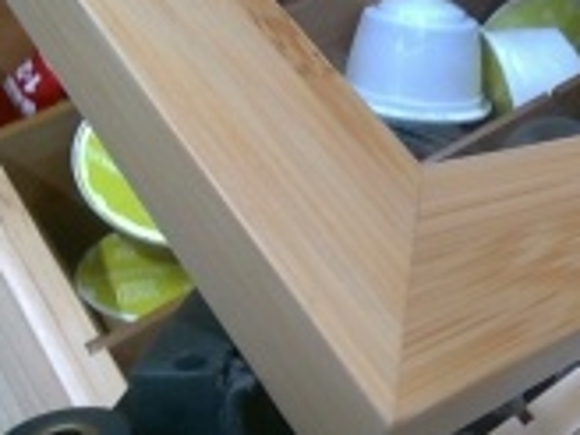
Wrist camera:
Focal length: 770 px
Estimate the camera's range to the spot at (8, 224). Approx. 0.203 meters.
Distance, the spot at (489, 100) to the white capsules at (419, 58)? Approx. 0.027 meters.
